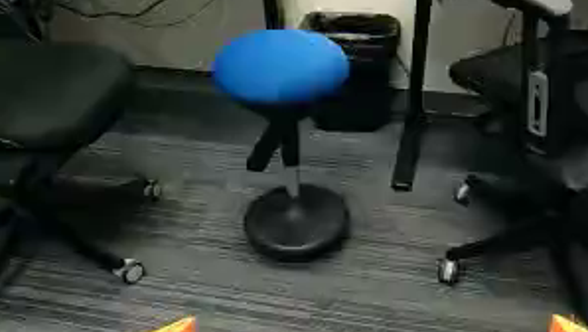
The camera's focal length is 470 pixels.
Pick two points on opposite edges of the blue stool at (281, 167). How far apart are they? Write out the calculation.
True size ≈ 61.0 cm
Edges: (281, 30), (281, 259)
Size in pixels = 259 - 30 = 229 px
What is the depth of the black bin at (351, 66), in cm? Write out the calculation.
True size ≈ 45.9 cm
Edges: (351, 12), (351, 131)
Size in pixels = 131 - 12 = 119 px
Depth = focal length · true size / size in pixels = 470 · 45.9 / 119 = 181.3 cm
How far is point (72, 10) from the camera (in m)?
2.130
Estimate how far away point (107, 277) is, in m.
1.352
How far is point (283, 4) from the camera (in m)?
1.953
